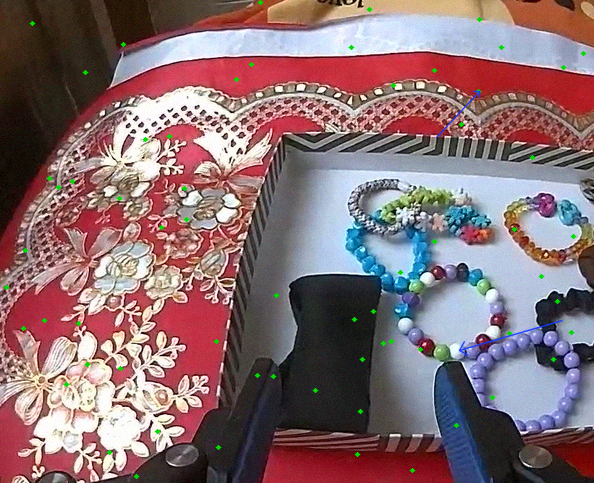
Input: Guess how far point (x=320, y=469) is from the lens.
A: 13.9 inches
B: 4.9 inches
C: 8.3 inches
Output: C
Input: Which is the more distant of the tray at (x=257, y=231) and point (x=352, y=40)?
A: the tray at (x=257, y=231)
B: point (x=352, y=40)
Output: B
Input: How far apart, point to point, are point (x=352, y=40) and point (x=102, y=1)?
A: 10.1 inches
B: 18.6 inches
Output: B
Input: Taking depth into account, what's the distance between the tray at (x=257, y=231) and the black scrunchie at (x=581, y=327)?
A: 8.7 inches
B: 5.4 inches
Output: A
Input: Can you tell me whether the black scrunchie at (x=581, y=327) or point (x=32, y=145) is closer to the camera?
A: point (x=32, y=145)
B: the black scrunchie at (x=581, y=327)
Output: B
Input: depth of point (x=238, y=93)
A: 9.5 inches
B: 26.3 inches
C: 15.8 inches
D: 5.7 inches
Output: C
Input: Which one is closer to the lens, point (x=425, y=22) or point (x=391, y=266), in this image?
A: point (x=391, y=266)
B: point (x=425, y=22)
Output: A
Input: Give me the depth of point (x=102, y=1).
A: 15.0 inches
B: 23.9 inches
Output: B
